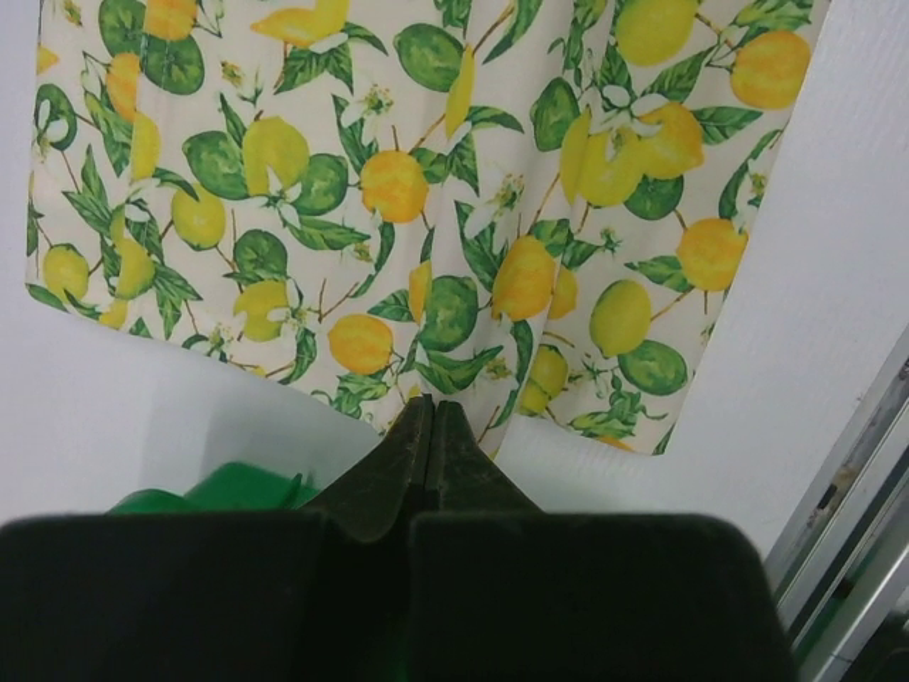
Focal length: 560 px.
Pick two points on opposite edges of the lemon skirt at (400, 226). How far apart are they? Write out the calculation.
Real size: about 25.6 cm
Edge pixels: (27, 226), (750, 226)
Size in the image = 750 - 27 = 723 px
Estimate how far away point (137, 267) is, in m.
0.207
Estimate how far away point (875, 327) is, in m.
0.181
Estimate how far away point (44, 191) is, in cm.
20.1
